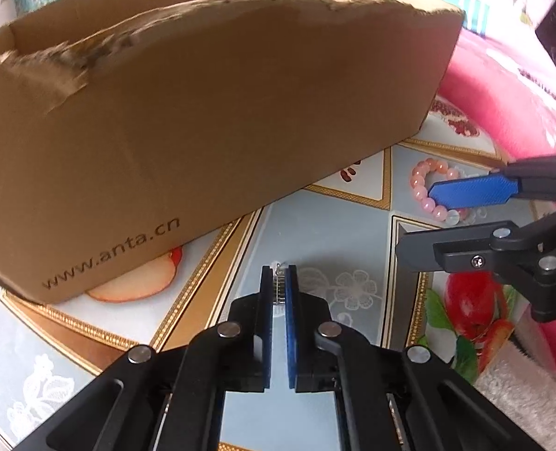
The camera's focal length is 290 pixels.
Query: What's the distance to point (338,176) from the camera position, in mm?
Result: About 173mm.
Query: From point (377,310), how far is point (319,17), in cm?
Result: About 12.6cm.
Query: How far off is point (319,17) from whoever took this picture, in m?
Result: About 0.077m.
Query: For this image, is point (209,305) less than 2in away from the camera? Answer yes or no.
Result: No.
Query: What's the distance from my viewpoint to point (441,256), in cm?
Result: About 9.8cm.
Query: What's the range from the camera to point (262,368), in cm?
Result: About 6.8cm.
